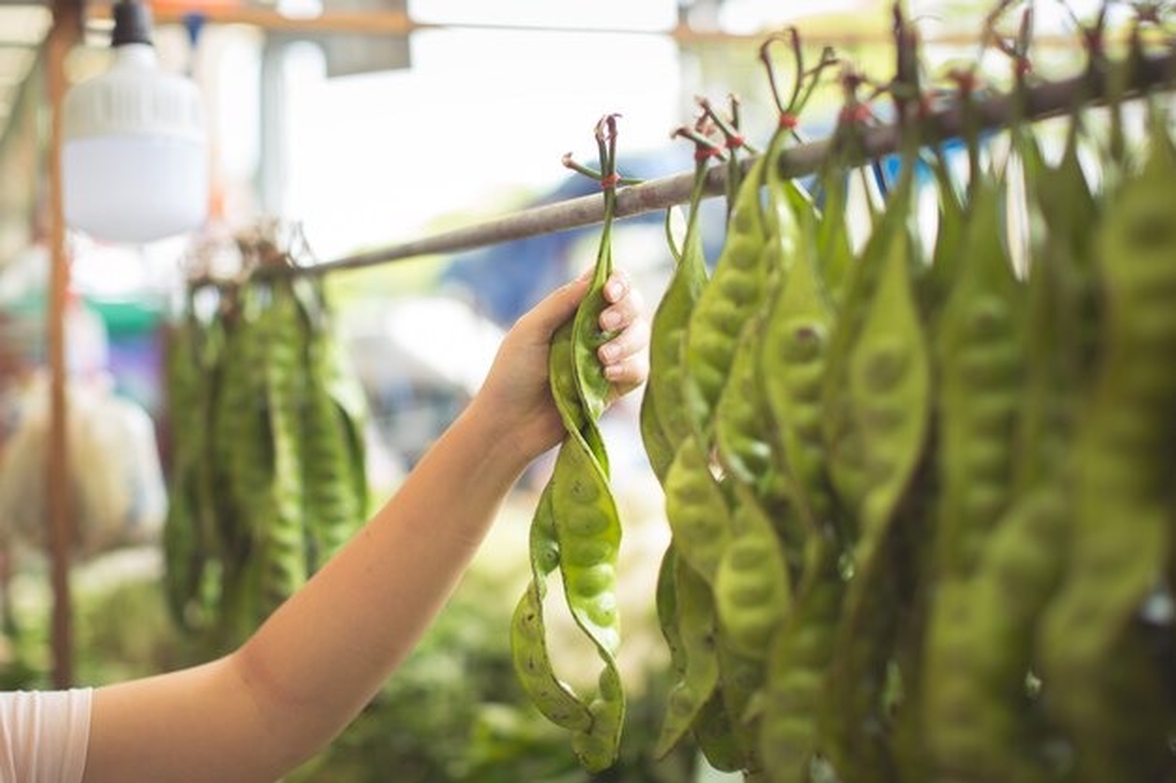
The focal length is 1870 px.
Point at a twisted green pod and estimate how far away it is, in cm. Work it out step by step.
Position in the image: (726, 303)
Edges: (696, 434), (763, 156)
Size in the image = √((763 − 696)² + (434 − 156)²) = 286 px
Real size ≈ 17.1 cm
Depth = focal length × real size / size in the image = 1870 × 17.1 / 286 = 111.8 cm
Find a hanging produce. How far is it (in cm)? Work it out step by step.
Position in the image: (579, 521)
Edges: (579, 757), (607, 115)
Size in the image = √((607 − 579)² + (757 − 115)²) = 643 px
Real size ≈ 43.0 cm
Depth = focal length × real size / size in the image = 1870 × 43.0 / 643 = 125.1 cm
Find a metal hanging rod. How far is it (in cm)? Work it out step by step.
Position in the image: (716, 181)
Edges: (303, 271), (1175, 68)
Size in the image = √((1175 − 303)² + (271 − 68)²) = 895 px
Real size ≈ 57.0 cm
Depth = focal length × real size / size in the image = 1870 × 57.0 / 895 = 119.1 cm
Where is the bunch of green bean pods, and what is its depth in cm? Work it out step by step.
Position in the image: (260, 453)
Edges: (233, 644), (282, 269)
Size in the image = √((282 − 233)² + (644 − 269)²) = 378 px
Real size ≈ 38.3 cm
Depth = focal length × real size / size in the image = 1870 × 38.3 / 378 = 189.5 cm
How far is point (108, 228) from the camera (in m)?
1.98
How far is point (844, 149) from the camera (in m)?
1.05
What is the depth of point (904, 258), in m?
0.99
